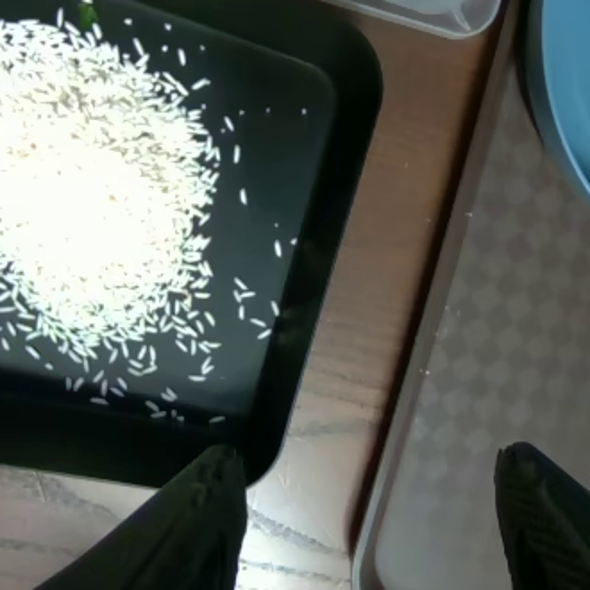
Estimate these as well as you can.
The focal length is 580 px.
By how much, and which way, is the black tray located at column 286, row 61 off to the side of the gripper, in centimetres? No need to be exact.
left by 3 cm
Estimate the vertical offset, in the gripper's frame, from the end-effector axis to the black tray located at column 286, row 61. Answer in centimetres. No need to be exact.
up by 4 cm
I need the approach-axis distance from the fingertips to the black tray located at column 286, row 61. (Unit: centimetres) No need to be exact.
18 cm
